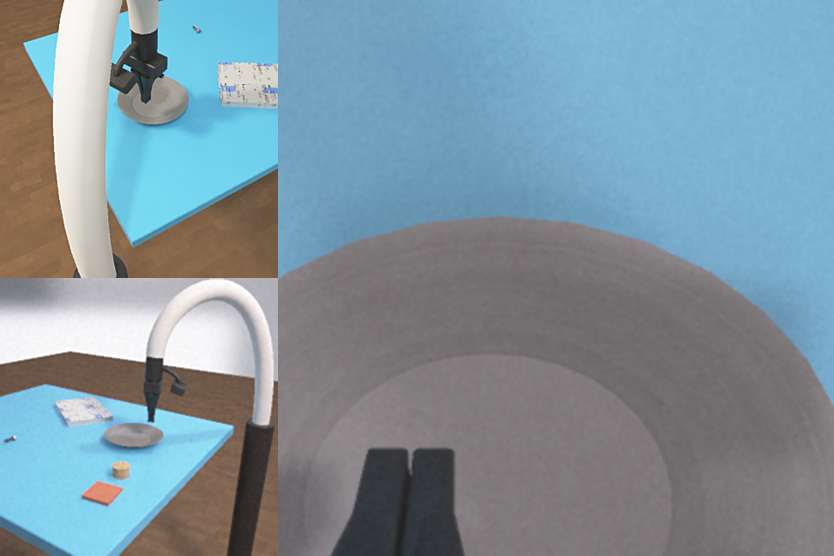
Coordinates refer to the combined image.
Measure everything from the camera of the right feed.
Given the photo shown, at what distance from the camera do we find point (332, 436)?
0.531 feet

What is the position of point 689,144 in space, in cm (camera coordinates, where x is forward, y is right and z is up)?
(15.8, 2.9, 3.0)

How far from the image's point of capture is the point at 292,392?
15.0 cm

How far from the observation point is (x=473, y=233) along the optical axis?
13.4 centimetres

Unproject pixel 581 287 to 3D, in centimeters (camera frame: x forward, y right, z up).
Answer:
(14.8, 0.5, -0.2)

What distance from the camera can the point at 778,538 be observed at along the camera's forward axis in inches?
6.92

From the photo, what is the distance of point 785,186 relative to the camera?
0.540 ft

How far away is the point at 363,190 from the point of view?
0.489ft

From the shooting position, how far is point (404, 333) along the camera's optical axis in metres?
0.151

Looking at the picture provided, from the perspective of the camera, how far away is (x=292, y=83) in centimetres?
14.0
